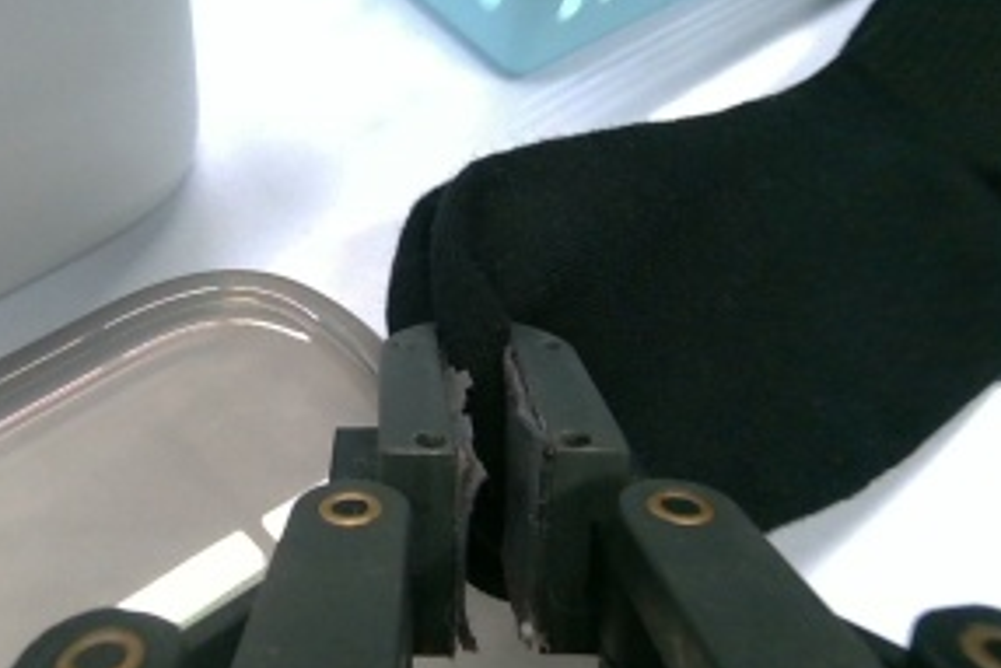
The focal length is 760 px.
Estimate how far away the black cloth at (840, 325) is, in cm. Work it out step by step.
True size ≈ 8.1 cm
Opposite edges: (729, 110), (906, 452)
Size in pixels = √((906 - 729)² + (452 - 110)²) = 385 px
Depth = focal length · true size / size in pixels = 760 · 8.1 / 385 = 16.0 cm
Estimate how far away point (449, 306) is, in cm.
9.9
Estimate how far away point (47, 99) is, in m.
0.119
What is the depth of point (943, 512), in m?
0.148
